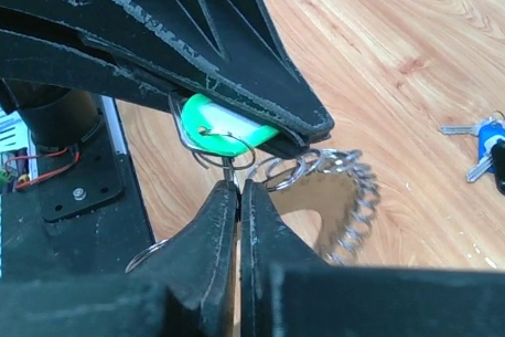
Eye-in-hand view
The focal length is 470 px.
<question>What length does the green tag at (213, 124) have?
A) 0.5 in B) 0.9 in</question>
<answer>B</answer>
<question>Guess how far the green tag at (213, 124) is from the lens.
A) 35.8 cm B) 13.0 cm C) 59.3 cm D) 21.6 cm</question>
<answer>B</answer>
